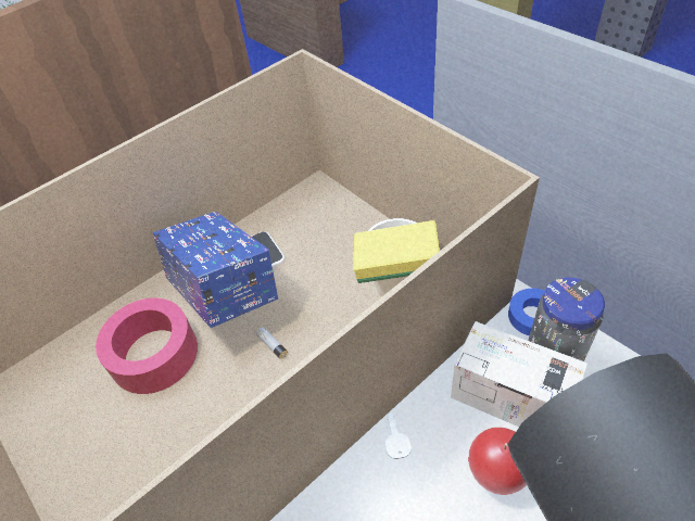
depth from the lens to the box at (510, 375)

0.619 m.

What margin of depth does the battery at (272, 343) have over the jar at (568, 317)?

0.143 m.

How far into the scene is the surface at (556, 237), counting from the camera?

1.184 m.

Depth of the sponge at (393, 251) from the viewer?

0.682 m.

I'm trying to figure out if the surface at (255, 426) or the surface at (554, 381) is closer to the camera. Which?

The surface at (255, 426).

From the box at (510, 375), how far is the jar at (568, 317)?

0.086 m.

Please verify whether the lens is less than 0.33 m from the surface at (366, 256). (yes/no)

No.

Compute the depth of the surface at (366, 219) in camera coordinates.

0.894 m.

